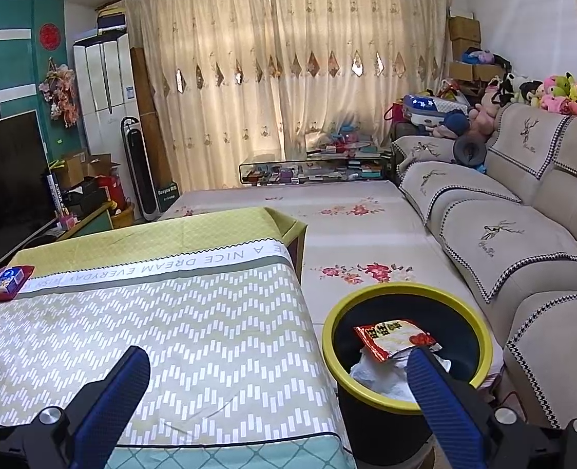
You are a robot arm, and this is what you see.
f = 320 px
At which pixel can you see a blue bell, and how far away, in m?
I can't tell, because I don't see any blue bell.
